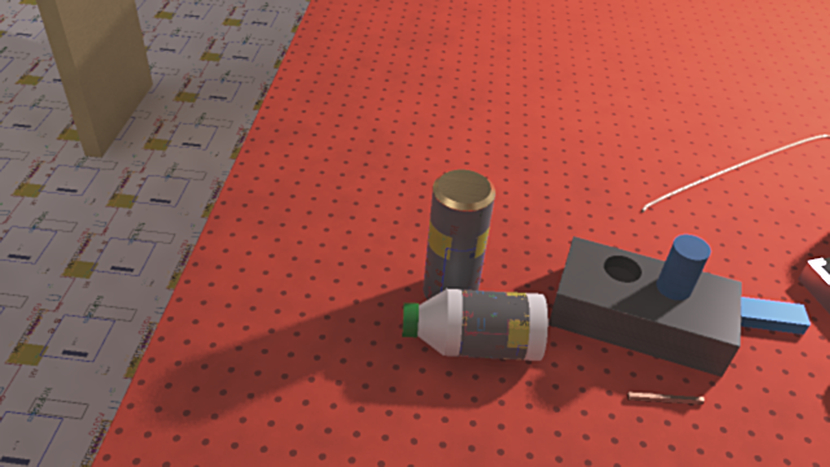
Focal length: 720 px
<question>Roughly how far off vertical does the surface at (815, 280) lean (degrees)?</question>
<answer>1</answer>
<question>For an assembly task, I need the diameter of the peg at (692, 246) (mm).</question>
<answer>32</answer>
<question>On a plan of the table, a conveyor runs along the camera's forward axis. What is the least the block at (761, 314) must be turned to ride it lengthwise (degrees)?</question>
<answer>86</answer>
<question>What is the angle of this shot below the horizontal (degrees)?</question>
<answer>43</answer>
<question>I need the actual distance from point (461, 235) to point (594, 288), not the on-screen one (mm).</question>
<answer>140</answer>
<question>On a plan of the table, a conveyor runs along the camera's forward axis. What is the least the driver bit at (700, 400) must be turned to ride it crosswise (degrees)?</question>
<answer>2</answer>
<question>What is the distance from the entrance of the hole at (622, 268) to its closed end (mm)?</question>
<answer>16</answer>
